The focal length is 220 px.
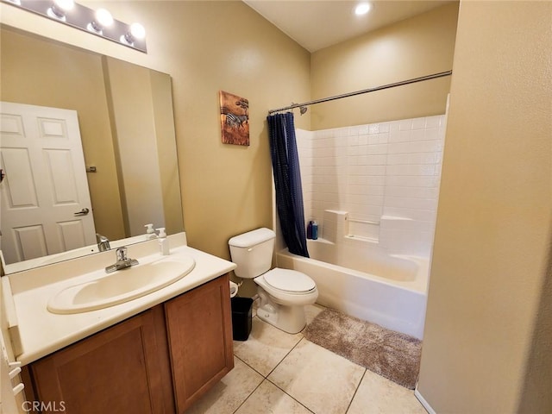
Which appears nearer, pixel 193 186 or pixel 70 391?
pixel 70 391

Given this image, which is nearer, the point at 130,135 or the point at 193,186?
the point at 130,135

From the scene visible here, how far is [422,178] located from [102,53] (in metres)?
2.50

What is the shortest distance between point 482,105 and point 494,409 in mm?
1160

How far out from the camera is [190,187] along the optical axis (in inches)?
62.6

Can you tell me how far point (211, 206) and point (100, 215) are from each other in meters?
0.70

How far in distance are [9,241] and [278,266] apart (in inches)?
75.5

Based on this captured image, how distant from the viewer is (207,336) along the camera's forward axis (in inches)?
45.5

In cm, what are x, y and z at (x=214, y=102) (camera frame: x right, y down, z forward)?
(-46, -79, 167)

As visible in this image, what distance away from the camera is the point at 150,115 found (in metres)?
1.38

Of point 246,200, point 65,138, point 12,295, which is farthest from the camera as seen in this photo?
point 246,200

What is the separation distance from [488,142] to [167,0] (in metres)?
1.85

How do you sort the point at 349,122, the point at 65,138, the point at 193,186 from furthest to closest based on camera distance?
the point at 349,122
the point at 193,186
the point at 65,138

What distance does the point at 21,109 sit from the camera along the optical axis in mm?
959

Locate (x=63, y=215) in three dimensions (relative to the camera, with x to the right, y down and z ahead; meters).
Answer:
(-1.06, 0.04, 1.10)

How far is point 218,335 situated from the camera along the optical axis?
1213 mm

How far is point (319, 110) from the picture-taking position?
104 inches

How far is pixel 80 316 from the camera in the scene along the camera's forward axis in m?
0.80

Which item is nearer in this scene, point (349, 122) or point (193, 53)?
point (193, 53)

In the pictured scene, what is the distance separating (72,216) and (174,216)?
1.70ft

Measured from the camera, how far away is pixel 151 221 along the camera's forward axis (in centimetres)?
143

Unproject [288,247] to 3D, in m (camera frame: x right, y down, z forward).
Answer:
(0.14, 0.45, 2.42)

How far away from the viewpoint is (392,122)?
2197mm
